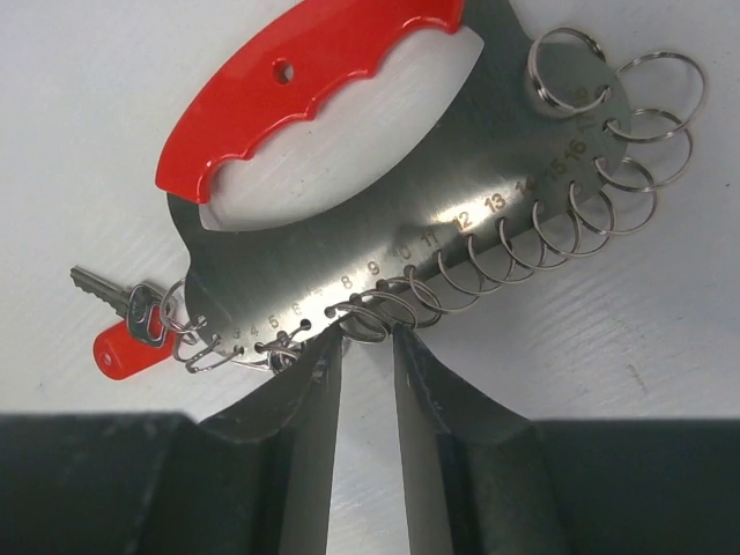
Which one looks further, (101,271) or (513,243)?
(101,271)

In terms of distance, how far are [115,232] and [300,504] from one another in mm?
151

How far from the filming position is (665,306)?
129 mm

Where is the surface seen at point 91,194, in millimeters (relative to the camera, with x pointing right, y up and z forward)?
(-110, 35, 177)

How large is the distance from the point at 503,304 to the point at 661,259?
45 millimetres

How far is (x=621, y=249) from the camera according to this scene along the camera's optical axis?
0.128 m

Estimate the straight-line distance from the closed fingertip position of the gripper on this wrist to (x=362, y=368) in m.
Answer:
0.019

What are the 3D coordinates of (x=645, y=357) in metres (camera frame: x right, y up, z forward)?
(0.083, -0.022, 0.135)

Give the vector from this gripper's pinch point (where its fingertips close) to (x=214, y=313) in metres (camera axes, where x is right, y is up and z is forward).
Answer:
(-0.055, 0.007, 0.013)

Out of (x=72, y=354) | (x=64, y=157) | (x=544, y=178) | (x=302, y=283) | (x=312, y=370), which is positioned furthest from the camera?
(x=72, y=354)

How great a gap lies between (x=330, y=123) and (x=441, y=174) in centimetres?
3.9

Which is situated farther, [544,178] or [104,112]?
[104,112]

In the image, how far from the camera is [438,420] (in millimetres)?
75

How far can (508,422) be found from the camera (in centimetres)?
7.3

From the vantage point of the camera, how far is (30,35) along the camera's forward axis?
16.4cm

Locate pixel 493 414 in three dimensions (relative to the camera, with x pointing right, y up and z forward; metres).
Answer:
(0.021, -0.023, 0.078)

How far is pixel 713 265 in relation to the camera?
12.3 centimetres

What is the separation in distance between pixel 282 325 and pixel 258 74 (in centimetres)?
8.1

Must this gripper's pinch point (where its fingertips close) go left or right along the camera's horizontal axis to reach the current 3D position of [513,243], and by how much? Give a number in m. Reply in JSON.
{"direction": "right", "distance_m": 0.044}

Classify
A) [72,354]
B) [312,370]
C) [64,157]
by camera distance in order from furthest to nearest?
[72,354] > [64,157] > [312,370]

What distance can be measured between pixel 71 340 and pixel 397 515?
0.163m

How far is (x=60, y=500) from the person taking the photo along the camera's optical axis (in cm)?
3.0

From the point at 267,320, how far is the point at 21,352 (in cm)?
14.6

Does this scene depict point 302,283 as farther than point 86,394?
No

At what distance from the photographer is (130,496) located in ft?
0.099

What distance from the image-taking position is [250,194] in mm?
156

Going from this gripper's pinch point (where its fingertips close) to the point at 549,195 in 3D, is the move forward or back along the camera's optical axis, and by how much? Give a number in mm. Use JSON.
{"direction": "back", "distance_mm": 25}
